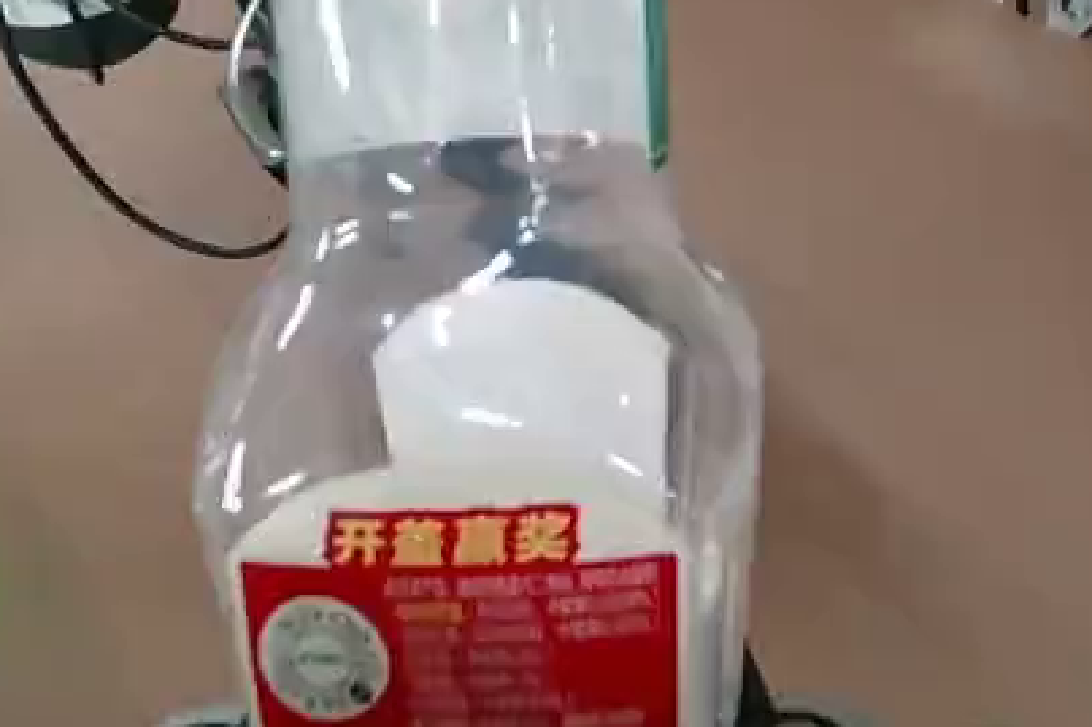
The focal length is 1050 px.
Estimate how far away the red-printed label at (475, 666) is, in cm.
9.7
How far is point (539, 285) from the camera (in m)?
0.102
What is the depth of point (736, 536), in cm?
10.6
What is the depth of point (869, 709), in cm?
55.0
